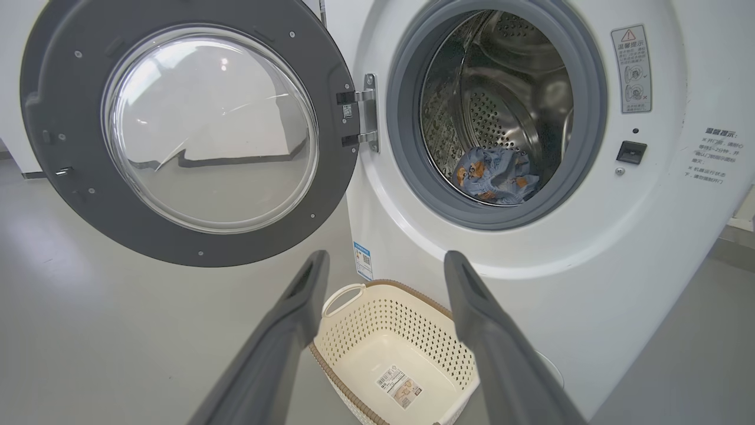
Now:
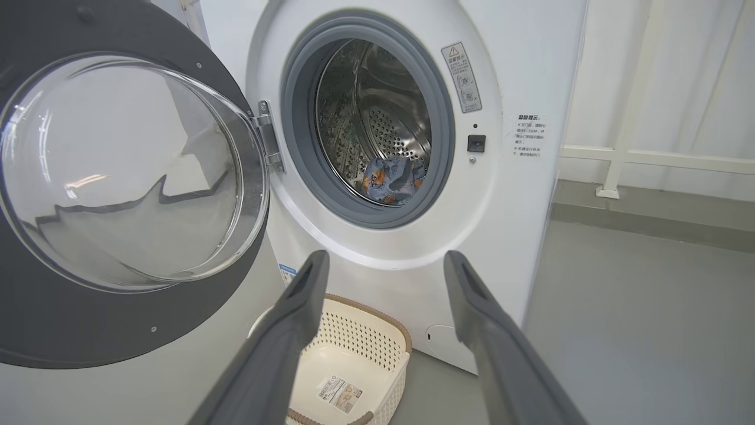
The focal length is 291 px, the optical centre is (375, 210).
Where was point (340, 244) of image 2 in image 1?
[424, 236]
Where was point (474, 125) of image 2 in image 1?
[634, 130]
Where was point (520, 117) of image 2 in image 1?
[709, 130]
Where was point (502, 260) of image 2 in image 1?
[629, 294]
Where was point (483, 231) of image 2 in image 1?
[612, 257]
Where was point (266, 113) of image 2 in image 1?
[372, 88]
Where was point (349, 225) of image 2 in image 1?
[438, 217]
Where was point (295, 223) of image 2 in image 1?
[379, 205]
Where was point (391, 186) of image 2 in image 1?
[493, 182]
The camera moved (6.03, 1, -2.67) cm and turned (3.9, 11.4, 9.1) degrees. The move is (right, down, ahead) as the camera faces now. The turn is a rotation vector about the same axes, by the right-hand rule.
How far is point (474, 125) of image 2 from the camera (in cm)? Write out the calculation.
Same point in image 1: (634, 130)
Lens distortion: too large to triangulate
Estimated depth ≈ 35.3 cm
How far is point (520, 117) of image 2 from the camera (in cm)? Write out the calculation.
Same point in image 1: (709, 130)
Lens distortion: too large to triangulate
Estimated depth ≈ 30.7 cm
